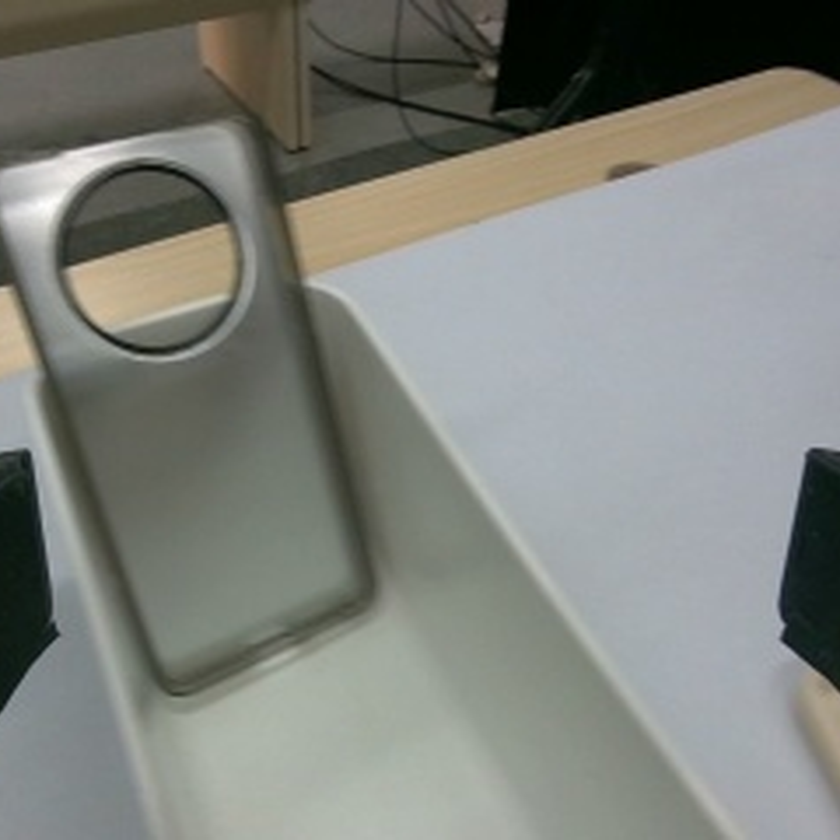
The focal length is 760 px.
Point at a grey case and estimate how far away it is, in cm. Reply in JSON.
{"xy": [187, 456], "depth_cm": 22.7}
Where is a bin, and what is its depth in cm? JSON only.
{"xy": [453, 526], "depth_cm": 20.4}
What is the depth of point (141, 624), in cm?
23.1
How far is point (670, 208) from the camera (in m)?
0.447
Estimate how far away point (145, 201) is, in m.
1.672
